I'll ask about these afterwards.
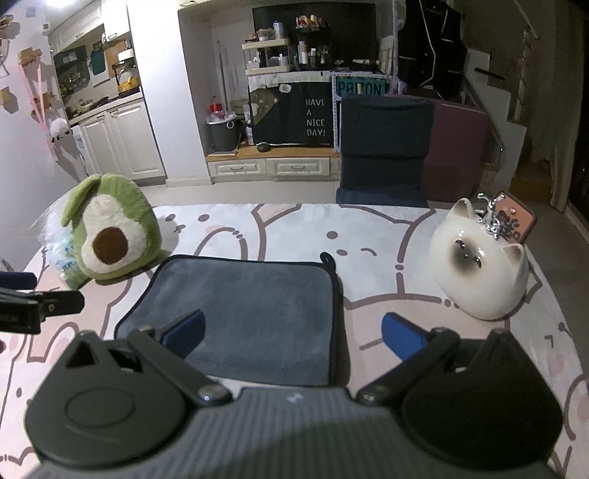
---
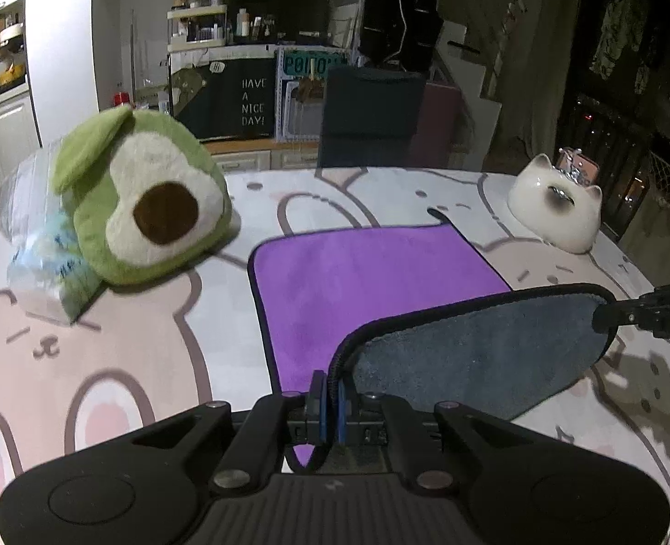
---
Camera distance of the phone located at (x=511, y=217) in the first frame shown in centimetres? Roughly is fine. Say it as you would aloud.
Twenty-nine centimetres
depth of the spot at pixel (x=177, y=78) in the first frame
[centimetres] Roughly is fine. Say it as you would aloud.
One hundred sixty centimetres
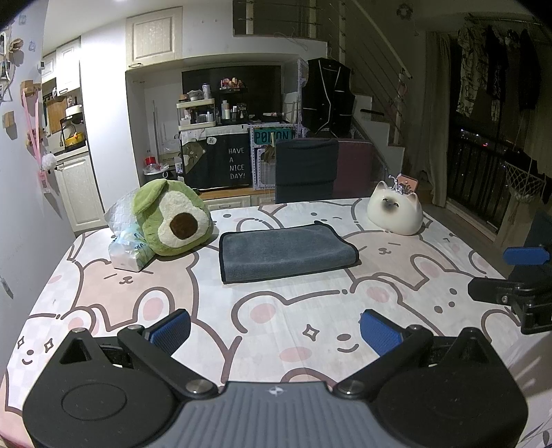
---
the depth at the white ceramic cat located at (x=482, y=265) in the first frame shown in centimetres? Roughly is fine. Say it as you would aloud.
Twenty-nine centimetres
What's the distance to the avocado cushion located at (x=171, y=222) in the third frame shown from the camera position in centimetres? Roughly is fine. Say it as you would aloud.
Fifty-six centimetres
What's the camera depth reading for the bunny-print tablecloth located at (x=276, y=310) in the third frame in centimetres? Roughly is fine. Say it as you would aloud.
Forty-six centimetres
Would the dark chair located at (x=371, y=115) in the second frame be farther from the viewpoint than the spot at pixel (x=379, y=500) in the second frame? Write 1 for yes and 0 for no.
1
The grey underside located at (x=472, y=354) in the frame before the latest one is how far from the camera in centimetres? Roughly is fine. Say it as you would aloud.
Nineteen centimetres
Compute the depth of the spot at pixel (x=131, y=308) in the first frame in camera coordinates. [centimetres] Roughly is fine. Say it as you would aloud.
Thirty-five centimetres
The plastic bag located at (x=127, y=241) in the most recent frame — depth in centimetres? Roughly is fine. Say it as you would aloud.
Fifty-two centimetres
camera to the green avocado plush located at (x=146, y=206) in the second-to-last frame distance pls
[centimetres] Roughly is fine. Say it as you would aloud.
Twenty-nine centimetres
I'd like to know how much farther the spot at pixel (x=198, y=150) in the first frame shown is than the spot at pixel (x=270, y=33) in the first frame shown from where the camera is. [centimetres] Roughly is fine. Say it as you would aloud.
Fifty-five centimetres
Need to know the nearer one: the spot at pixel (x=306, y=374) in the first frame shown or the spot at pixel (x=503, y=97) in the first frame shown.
The spot at pixel (x=306, y=374) in the first frame shown
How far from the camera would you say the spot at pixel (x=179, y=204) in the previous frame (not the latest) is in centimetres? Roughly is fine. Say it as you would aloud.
Thirty-two centimetres
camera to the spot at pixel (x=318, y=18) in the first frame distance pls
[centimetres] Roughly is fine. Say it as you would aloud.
One hundred thirty-seven centimetres
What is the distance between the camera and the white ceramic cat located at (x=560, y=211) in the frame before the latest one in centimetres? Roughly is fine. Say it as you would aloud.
Forty-six centimetres
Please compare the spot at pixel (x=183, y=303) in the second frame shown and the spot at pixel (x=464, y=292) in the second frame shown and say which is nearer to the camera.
The spot at pixel (x=183, y=303) in the second frame shown
